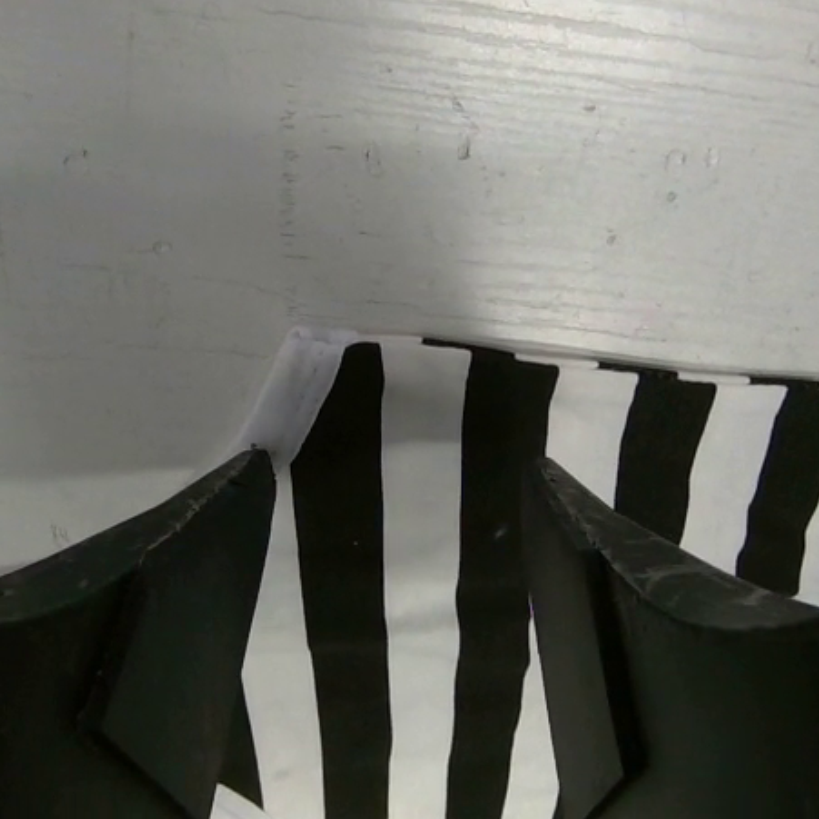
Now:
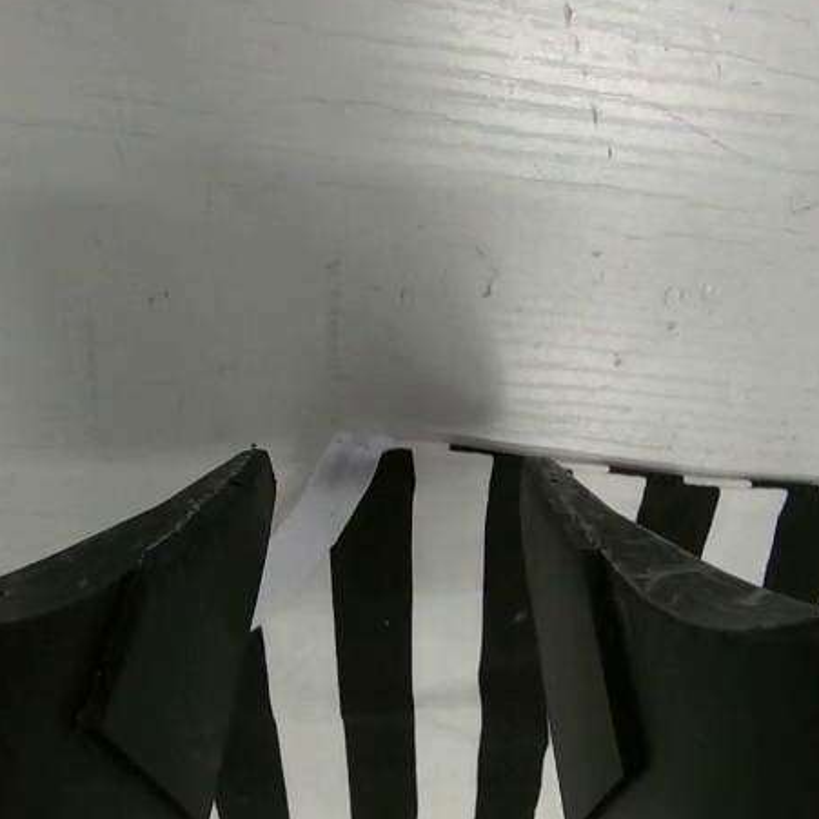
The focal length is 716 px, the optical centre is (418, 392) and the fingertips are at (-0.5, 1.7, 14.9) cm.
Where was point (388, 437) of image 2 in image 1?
[352, 331]
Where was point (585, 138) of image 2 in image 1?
out of view
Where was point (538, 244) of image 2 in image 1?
[523, 95]
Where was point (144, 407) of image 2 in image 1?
[67, 294]
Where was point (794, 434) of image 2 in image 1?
[797, 324]
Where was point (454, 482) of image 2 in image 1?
[428, 380]
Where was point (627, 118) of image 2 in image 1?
out of view
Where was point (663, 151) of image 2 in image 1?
out of view
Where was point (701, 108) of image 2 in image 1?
out of view
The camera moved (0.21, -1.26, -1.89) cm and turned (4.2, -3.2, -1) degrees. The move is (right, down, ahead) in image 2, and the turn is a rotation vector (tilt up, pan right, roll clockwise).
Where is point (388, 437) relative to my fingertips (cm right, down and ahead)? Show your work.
Match in image 1: (352, 331)
Lens distortion: small
Without the rotation = (352, 331) rotated by (-4.2, 3.2, 1) degrees = (393, 383)
Disparity in y = 383 - 437 = -54 px
Pixels from centre = 383 - 392 = -9 px
Depth = (focal length * move down - pixels from centre * move ahead) / disparity = (716 * (-1.26) - (-9) * (-1.89)) / (-54) = (-902.16 - 17.01) / (-54) = -919.17 / (-54) = 17.0 cm
Right of the camera = (x - centre x) * depth / focal length = (388 - 418) * 17.0 / 716 = -0.7 cm
Down from the camera = (y - centre y) * depth / focal length = (437 - 392) * 17.0 / 716 = 1.1 cm
From the fingertips = (right, down, depth) - fingertips = (-0.7, 1.1, 17.0) - (-0.5, 1.7, 14.9) = (-0.2, -0.6, 2.1) cm
Would closing now pinch that exact spot? no
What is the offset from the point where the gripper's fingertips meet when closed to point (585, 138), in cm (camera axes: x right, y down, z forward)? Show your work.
Match in image 1: out of view, so can't triangulate
Depth by eye ≈ 14.0 cm
Right of the camera = (x - centre x) * depth / focal length = (585 - 418) * 14.0 / 716 = 3.3 cm
Down from the camera = (y - centre y) * depth / focal length = (138 - 392) * 14.0 / 716 = -5.0 cm
From the fingertips = (right, down, depth) - fingertips = (3.3, -5.0, 14.0) - (-0.5, 1.7, 14.9) = (3.8, -6.7, -0.9) cm
Would closing now pinch that exact spot? no
